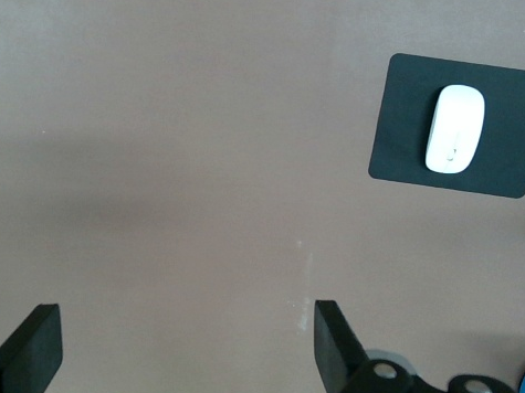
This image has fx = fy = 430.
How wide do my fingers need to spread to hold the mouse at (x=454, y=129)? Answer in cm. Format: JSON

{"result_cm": 5.9}

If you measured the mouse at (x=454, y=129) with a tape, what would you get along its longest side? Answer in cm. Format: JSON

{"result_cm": 11.0}

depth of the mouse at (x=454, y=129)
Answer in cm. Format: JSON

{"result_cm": 52.2}

